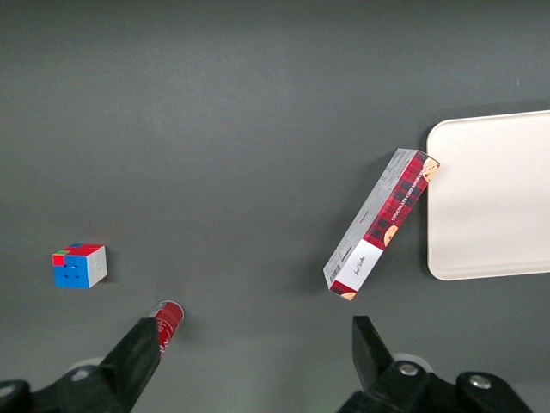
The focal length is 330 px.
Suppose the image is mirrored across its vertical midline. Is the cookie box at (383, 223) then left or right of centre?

left

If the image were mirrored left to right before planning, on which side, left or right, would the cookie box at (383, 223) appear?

left

